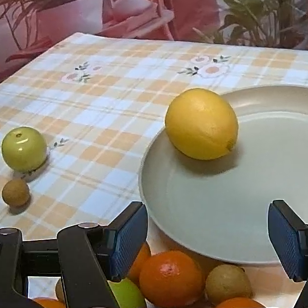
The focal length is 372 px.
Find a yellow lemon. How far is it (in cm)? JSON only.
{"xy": [201, 123], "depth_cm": 29.3}
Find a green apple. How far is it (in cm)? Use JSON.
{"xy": [24, 148], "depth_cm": 33.2}
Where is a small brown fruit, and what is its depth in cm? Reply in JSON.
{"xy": [15, 192], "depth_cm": 30.2}
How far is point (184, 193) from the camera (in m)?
0.29
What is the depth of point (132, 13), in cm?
76.4
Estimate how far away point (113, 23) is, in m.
0.75
